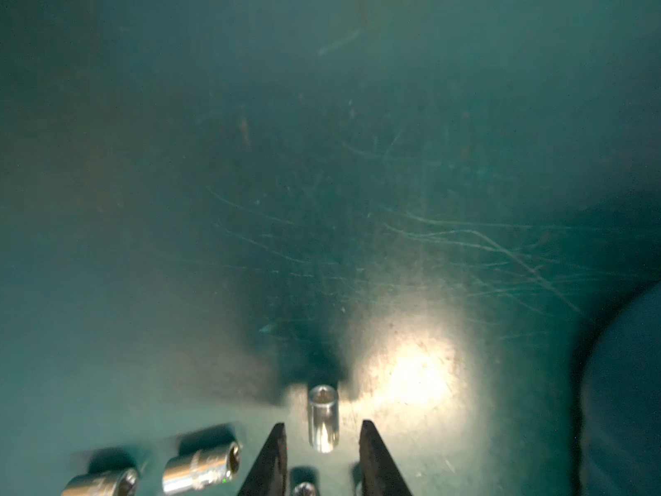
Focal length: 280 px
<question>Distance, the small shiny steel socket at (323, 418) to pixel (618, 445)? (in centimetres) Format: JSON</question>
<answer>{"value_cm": 9}</answer>
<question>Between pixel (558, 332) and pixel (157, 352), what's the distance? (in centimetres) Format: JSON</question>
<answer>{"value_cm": 15}</answer>
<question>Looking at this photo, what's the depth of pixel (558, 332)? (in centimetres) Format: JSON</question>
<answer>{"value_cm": 10}</answer>
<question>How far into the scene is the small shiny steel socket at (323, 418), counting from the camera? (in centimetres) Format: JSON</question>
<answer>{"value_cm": 10}</answer>
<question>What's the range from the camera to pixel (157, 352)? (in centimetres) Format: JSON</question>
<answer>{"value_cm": 10}</answer>
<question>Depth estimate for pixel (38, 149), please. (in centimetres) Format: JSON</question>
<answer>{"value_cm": 8}</answer>
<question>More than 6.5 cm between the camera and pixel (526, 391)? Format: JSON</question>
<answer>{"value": true}</answer>
